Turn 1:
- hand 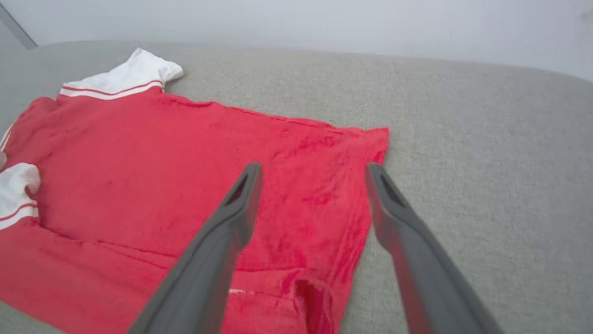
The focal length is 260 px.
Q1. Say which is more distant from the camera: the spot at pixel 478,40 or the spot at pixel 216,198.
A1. spot at pixel 478,40

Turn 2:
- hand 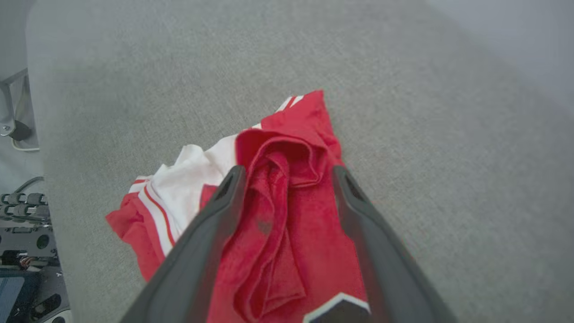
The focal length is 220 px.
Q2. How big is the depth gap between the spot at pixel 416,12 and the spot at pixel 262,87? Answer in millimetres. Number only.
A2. 52

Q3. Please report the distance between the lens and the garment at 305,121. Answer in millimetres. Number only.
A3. 161

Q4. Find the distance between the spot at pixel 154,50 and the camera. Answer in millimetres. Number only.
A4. 234

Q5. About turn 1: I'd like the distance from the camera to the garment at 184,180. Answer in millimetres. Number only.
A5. 248

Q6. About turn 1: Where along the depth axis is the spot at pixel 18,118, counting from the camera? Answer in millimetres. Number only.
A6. 356

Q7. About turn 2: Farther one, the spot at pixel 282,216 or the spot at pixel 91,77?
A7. spot at pixel 91,77

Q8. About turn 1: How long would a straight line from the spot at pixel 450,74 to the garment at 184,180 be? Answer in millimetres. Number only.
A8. 331

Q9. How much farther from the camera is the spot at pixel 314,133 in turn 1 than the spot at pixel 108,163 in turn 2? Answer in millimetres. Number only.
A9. 68

